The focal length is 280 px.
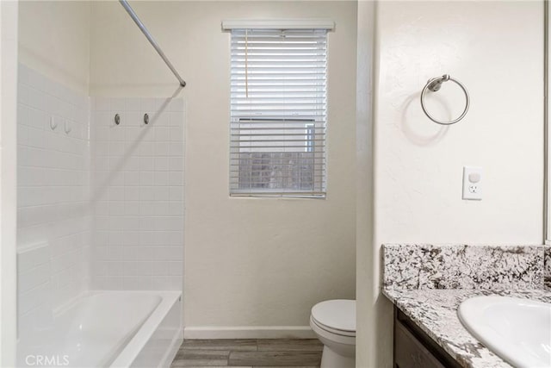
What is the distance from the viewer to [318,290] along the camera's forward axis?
2.06 m

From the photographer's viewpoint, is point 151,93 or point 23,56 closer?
point 23,56

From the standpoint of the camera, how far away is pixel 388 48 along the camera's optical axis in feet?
3.07

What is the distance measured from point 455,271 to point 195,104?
185 cm

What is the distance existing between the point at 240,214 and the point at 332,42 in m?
1.44

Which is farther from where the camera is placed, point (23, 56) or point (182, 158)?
point (182, 158)

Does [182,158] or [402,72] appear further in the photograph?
[182,158]

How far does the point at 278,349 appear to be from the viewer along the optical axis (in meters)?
1.91

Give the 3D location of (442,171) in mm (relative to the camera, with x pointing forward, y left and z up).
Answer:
(944, -570, 41)

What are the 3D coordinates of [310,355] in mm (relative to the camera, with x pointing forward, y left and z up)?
(1849, -233, -1142)

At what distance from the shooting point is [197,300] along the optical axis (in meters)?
2.05

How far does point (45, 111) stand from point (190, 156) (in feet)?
2.82

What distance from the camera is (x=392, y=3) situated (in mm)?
937

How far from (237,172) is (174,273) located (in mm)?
870

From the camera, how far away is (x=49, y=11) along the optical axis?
1664mm

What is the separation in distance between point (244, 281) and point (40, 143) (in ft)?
5.00

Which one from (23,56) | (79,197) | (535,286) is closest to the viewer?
(535,286)

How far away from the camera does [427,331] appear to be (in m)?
0.68

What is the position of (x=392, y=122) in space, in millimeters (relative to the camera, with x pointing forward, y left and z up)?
(939, -395, 207)

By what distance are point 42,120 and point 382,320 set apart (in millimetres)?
1968

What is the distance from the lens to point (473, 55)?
37.4 inches

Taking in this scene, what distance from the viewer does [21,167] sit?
143 cm

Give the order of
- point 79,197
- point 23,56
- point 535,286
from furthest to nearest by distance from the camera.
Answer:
point 79,197, point 23,56, point 535,286
